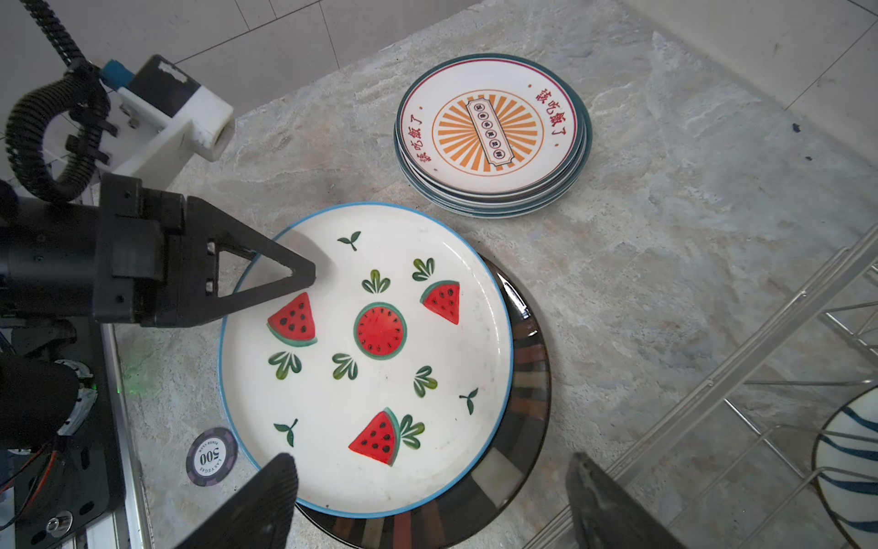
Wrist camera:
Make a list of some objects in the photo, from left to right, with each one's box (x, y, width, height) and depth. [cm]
- purple poker chip: [186, 427, 51, 60]; 24.8 cm
- white plate with orange sunburst: [219, 203, 293, 315]; 23.7 cm
- dark brown striped plate: [298, 257, 253, 292]; 20.7 cm
- white plate with orange sunburst: [396, 54, 189, 142]; 31.6 cm

